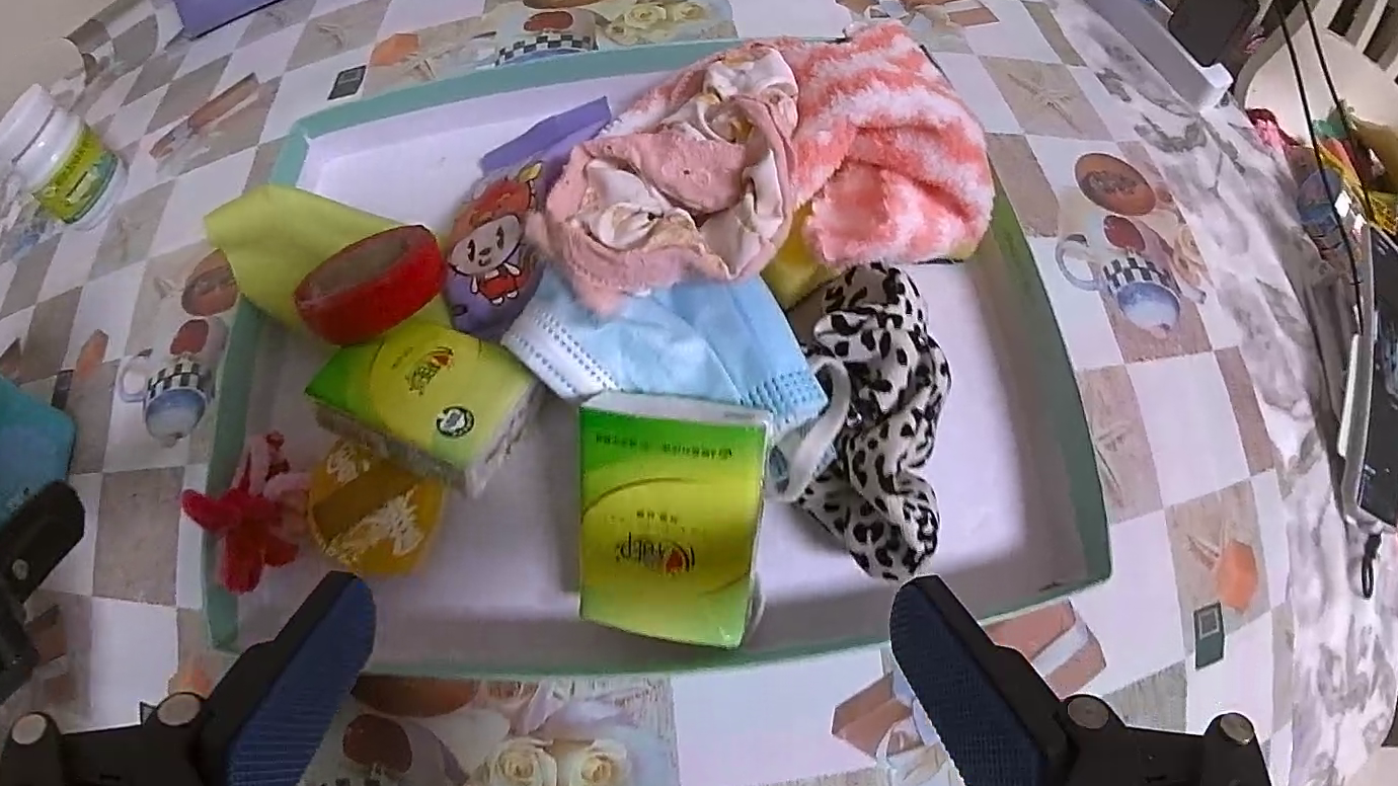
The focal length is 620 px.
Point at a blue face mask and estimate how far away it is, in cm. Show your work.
Pixel: (714, 341)
Opposite edges: (536, 295), (825, 394)
Apparent size = sqrt((825 - 536)**2 + (394 - 295)**2) = 305 px
Real size ~ 8.4 cm
Depth = focal length * real size / apparent size = 620 * 8.4 / 305 = 17.1 cm
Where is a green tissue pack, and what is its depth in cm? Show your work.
Pixel: (669, 469)
Opposite edges: (580, 511), (758, 528)
Apparent size = sqrt((758 - 580)**2 + (528 - 511)**2) = 179 px
Real size ~ 4.6 cm
Depth = focal length * real size / apparent size = 620 * 4.6 / 179 = 15.9 cm
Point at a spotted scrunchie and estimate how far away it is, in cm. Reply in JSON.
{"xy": [895, 533], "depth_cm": 15.2}
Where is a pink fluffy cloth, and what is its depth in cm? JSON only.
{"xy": [888, 154], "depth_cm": 17.1}
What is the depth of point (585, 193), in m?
0.172
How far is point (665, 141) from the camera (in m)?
0.168
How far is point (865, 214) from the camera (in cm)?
16.9
